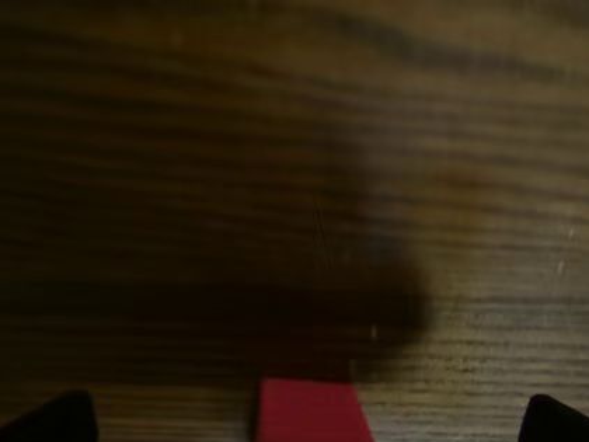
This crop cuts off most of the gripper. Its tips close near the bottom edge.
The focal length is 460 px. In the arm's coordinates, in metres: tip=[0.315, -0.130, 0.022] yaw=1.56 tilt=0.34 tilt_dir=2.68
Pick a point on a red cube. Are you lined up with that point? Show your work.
Red cube: pixel (314, 435)
Where the gripper would land: (293, 362)
Offset right in the image ≈ 0.004 m
Offset up in the image ≈ -0.009 m
Image right, in the arm's axes = (cos(yaw), sin(yaw)) = (cos(1.56), sin(1.56)) = (0.011, 1.000)
Image up, in the arm's axes = (-sin(yaw), cos(yaw)) = (-1.000, 0.011)
Move = offset right · image right + offset up · image up = 0.004 · (0.011, 1.000) + (-0.009) · (-1.000, 0.011) = (0.009, 0.004) m
New position = tip + move = (0.315, -0.130) + (0.009, 0.004) = (0.324, -0.126) m
Distance to move = √(0.009² + 0.004²) = 0.010 m
Lined up (within 0.02 m)? 0.010 < 0.02, so yes
